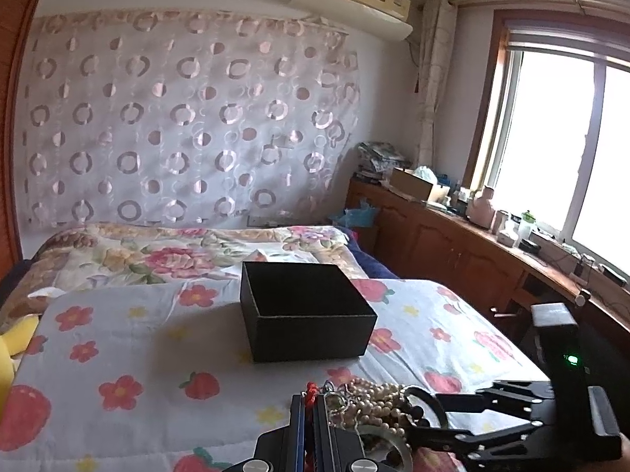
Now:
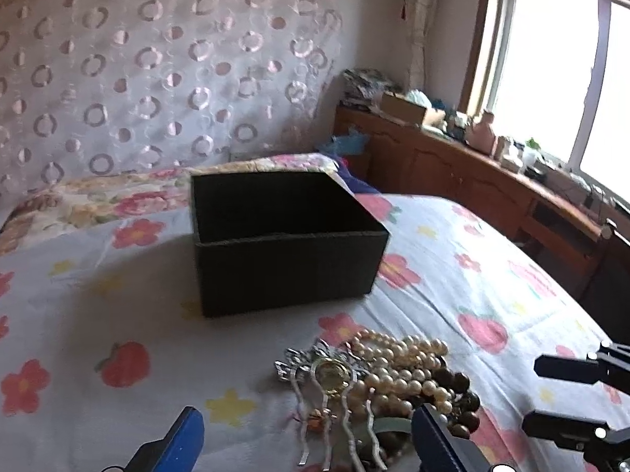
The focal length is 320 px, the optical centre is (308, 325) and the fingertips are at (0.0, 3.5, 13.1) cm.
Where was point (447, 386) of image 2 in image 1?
[407, 412]
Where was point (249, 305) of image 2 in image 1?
[283, 357]
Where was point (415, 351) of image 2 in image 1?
[388, 392]
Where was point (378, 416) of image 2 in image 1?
[361, 425]
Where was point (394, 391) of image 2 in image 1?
[372, 413]
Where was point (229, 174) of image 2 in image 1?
[271, 263]
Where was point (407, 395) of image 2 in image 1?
[381, 415]
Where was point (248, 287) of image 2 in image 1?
[285, 347]
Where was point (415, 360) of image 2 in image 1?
[388, 396]
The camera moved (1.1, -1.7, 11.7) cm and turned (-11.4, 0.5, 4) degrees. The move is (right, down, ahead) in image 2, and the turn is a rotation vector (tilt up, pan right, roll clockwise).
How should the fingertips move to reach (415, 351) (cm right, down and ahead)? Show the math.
Same point in image 1: (388, 392)
Lens distortion: small
Without the rotation = (388, 392) rotated by (11.4, -0.5, -4) degrees = (386, 322)
Shift in x = 386 - 415 = -29 px
Pixels from centre = 386 - 308 = 78 px
Depth = (focal length * move right - pixels from centre * move ahead) / shift = (320 * 1.1 - 78 * 11.7) / (-29) = (352 - 912.6) / (-29) = -560.6 / (-29) = 19.3 cm
Right of the camera: about 6.7 cm
Down from the camera: about 1.7 cm
Offset = (right, down, depth) - fingertips = (6.7, 1.7, 19.3) - (0.0, 3.5, 13.1) = (6.7, -1.8, 6.2) cm
Between the fingers? no
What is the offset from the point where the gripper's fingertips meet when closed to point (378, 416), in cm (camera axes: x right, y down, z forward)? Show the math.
Same point in image 1: (361, 425)
Lens distortion: small
Without the rotation = (361, 425) rotated by (11.4, -0.5, -4) degrees = (361, 355)
Shift in y = 355 - 416 = -61 px
Pixels from centre = 355 - 325 = 30 px
Depth = (focal length * move down - pixels from centre * move ahead) / shift = (320 * (-1.7) - 30 * 11.7) / (-61) = (-544 - 351) / (-61) = -895 / (-61) = 14.7 cm
Right of the camera: about 3.4 cm
Down from the camera: about 4.4 cm
Offset = (right, down, depth) - fingertips = (3.4, 4.4, 14.7) - (0.0, 3.5, 13.1) = (3.4, 0.9, 1.6) cm
Between the fingers? maybe
